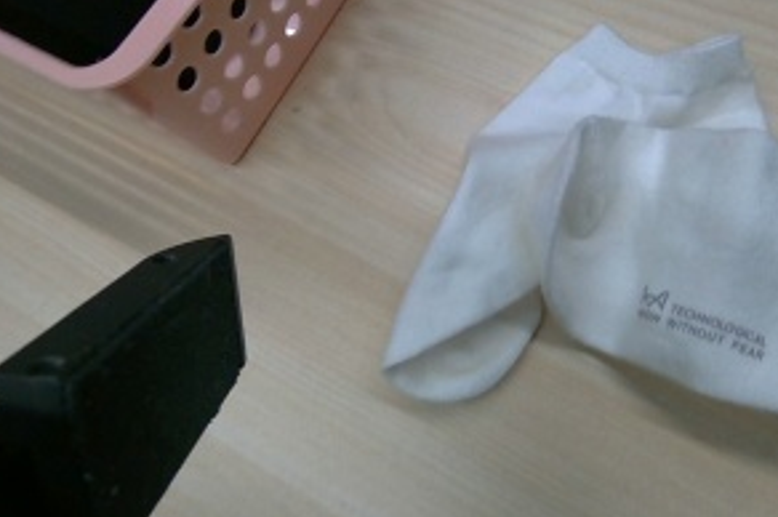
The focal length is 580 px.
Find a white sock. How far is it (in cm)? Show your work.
Position in the image: (696, 211)
Endpoints: (681, 383), (768, 133)
Apparent size = √((768 - 681)² + (383 - 133)²) = 265 px
Physical size ≈ 7.9 cm
Depth = focal length × physical size / apparent size = 580 × 7.9 / 265 = 17.3 cm
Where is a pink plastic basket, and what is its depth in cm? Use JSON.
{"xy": [214, 54], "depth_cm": 19.0}
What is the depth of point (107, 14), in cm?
23.3
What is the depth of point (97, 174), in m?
0.240
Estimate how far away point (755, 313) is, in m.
0.168
